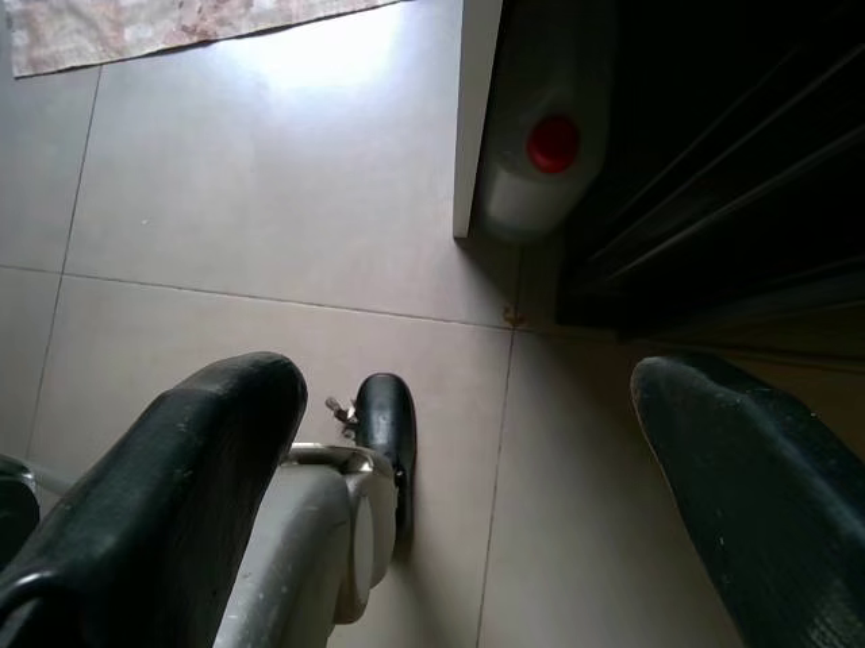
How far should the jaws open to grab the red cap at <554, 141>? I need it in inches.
About 1.7 inches across.
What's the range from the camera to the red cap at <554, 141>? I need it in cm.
44.5 centimeters, roughly.
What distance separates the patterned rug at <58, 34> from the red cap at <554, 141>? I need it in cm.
approx 73.3 centimeters
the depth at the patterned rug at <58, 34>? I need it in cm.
I'd say 74.8 centimeters.
